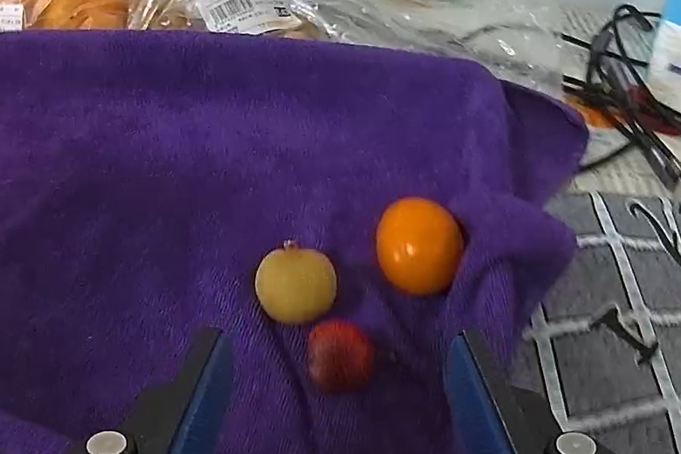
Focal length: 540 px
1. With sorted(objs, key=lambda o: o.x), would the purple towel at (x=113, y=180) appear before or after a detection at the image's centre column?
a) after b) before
b)
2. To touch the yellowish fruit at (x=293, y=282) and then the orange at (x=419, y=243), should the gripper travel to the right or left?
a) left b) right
b)
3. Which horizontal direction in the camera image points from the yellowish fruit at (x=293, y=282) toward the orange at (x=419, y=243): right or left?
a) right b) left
a)
